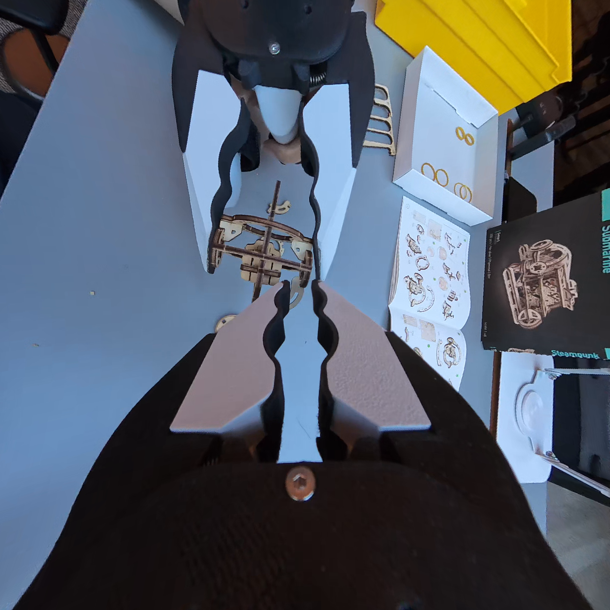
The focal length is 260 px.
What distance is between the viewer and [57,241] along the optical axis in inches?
7.29

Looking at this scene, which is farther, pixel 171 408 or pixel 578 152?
pixel 578 152

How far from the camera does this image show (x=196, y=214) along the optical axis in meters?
0.144

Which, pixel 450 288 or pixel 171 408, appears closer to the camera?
pixel 171 408

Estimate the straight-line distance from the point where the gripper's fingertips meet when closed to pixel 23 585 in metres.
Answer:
0.264

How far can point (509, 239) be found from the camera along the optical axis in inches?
15.28

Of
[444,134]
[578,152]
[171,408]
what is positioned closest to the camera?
[171,408]

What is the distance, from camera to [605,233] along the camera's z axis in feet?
0.960

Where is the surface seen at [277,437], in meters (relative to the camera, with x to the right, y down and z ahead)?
(-0.026, 0.124, 0.240)

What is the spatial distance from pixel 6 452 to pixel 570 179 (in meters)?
3.476

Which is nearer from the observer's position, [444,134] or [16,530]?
[16,530]

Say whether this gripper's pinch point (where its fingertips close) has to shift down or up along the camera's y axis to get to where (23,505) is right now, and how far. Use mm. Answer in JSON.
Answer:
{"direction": "down", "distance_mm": 144}

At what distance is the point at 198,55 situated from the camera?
12.9cm

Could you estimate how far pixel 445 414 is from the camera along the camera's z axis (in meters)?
0.067

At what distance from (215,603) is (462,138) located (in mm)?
553

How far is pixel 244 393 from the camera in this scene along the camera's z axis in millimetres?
73

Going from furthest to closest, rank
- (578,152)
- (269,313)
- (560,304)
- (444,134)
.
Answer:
(578,152) > (444,134) > (560,304) > (269,313)

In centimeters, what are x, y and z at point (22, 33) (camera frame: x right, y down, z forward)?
(-79.0, -76.1, 71.6)

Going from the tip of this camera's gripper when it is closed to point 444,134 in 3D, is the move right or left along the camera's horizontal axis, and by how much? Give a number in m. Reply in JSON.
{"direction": "right", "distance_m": 0.216}

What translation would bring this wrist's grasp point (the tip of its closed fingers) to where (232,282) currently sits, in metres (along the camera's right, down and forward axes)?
(-0.066, -0.008, 0.085)

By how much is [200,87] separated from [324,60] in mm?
64

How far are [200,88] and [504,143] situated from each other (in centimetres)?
57.0

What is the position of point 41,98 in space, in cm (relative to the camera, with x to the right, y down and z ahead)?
(-75.4, -59.2, 73.3)

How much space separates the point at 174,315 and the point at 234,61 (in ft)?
0.572

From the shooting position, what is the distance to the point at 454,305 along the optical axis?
35.7 cm

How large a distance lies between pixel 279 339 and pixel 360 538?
72 mm

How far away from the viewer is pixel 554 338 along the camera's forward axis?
315mm
